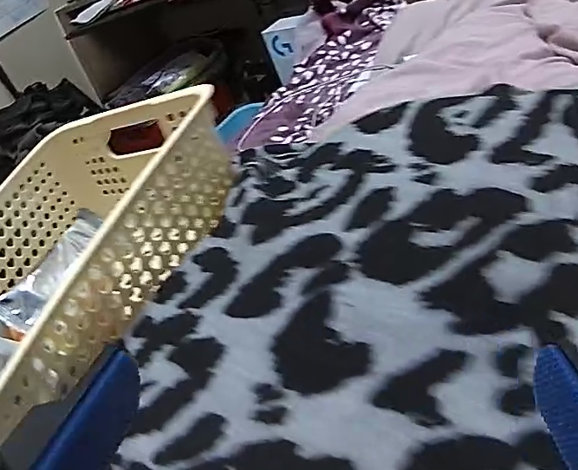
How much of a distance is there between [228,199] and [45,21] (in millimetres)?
2226

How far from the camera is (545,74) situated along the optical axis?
0.551 meters

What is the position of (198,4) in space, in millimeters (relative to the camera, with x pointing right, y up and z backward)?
(-428, 1040, -2256)

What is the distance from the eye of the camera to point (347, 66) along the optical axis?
44.12 inches

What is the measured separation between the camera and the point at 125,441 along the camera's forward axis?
0.679 ft

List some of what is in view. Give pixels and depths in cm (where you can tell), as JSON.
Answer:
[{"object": "leopard-print blanket", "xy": [340, 321], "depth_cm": 21.5}, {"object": "basket", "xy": [131, 183]}]

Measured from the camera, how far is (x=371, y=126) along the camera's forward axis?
1.080 ft

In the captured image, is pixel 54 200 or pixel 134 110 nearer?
pixel 134 110

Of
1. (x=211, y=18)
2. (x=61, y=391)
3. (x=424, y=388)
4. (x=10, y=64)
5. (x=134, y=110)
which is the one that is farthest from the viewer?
(x=211, y=18)

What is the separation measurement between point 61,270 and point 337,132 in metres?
0.190

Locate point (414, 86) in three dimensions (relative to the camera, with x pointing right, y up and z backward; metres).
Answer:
(0.160, 0.190, -0.652)

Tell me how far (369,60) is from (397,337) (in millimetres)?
1011

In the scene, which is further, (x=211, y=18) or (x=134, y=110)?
(x=211, y=18)

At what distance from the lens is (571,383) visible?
90 mm

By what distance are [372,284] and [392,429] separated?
70 mm

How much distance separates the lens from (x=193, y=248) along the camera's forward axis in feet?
0.982

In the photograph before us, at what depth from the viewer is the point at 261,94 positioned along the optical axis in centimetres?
160.2

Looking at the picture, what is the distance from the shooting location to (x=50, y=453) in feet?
0.252
